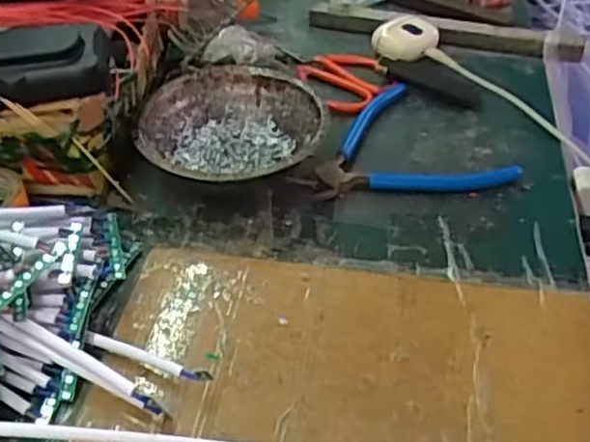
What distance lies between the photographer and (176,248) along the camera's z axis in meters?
0.44

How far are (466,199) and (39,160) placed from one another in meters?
0.28

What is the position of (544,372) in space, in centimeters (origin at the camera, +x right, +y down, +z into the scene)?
(12.9, 7.8, 37.4)

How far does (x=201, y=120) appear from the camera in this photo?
523 millimetres

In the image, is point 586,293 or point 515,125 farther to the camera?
point 515,125

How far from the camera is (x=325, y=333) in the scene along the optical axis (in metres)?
0.39

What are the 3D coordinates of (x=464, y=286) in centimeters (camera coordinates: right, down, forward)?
(9.9, 3.8, 42.0)

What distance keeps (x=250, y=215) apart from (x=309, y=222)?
3.8 centimetres

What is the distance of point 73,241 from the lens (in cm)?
38.9

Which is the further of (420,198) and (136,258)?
(420,198)

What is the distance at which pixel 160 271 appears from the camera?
0.42 metres

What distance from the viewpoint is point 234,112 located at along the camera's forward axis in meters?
0.53

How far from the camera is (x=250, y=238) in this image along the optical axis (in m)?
0.45

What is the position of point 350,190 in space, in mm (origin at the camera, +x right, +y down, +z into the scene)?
(37, -20, 481)

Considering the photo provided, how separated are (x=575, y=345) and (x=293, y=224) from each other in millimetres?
179

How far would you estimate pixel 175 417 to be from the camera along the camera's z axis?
1.138 ft

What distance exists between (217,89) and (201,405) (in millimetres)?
250

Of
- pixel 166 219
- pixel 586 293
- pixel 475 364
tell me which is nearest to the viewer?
pixel 475 364

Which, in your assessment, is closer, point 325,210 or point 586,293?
point 586,293

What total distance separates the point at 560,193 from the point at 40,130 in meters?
0.34

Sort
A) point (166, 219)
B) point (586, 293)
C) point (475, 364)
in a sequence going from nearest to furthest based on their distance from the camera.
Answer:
1. point (475, 364)
2. point (586, 293)
3. point (166, 219)

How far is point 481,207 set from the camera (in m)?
0.48

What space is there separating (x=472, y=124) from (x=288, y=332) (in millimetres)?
249
